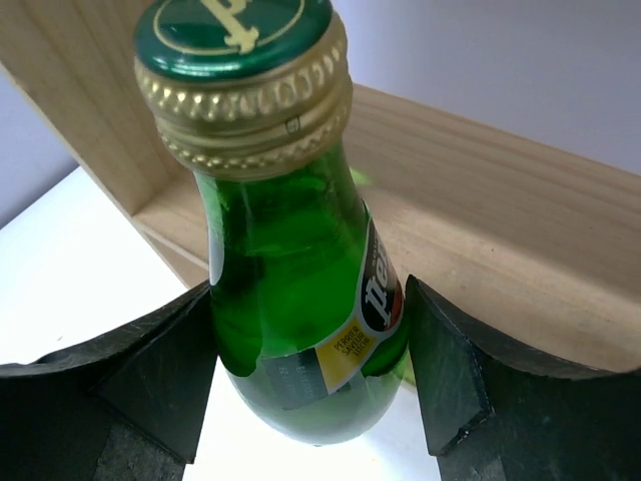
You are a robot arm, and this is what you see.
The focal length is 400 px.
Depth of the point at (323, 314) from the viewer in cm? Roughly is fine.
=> It's roughly 10 cm from the lens.
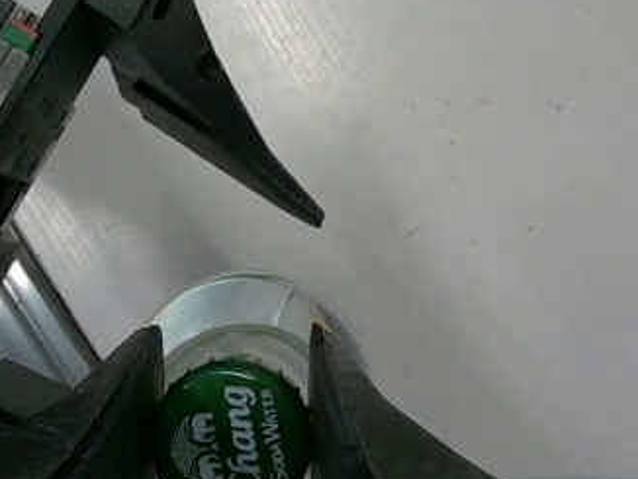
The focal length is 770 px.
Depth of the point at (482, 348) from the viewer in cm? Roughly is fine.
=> It's roughly 43 cm from the lens.
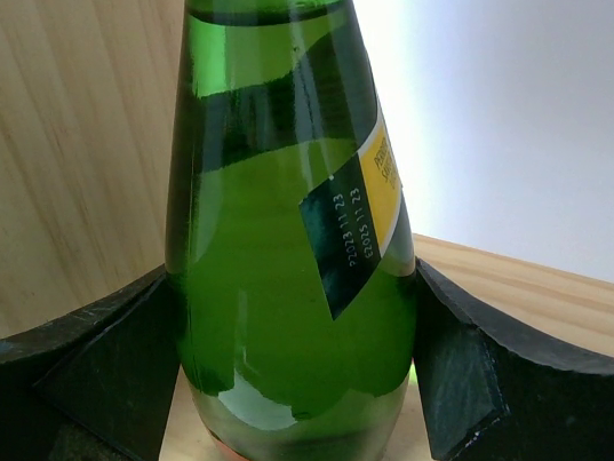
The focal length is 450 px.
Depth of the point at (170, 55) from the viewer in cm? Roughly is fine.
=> It's roughly 14 cm from the lens.
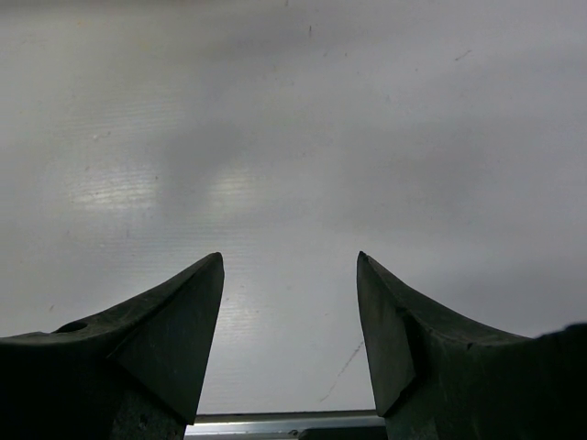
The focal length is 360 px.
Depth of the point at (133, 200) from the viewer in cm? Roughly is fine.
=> It's roughly 36 cm from the lens.
